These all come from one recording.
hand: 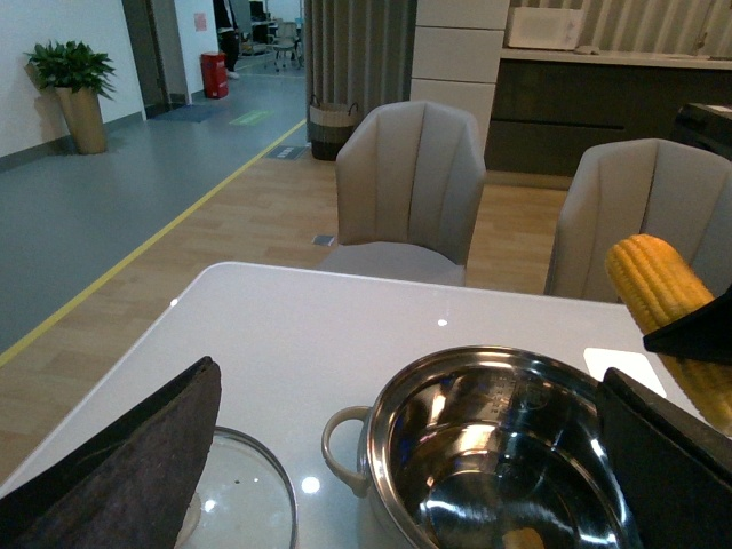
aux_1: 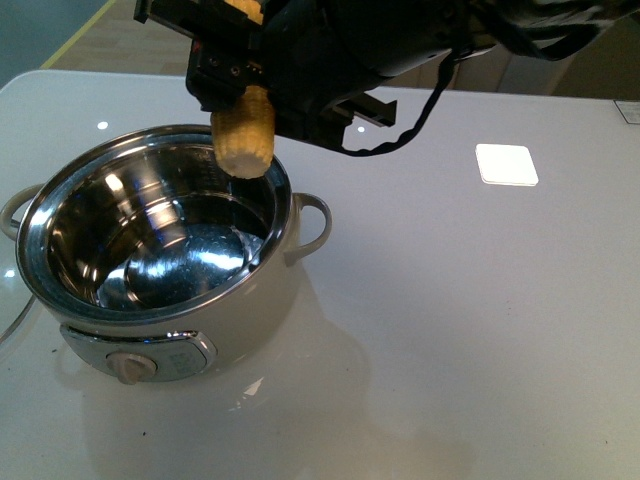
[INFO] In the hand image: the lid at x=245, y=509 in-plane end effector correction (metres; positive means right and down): (-0.125, 0.345)
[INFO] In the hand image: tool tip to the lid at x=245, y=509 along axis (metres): 0.195
